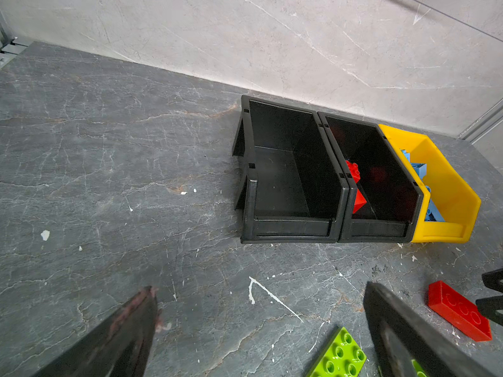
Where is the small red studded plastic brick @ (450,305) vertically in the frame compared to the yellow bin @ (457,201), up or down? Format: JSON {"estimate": "down"}
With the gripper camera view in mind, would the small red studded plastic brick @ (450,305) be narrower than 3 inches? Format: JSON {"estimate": true}
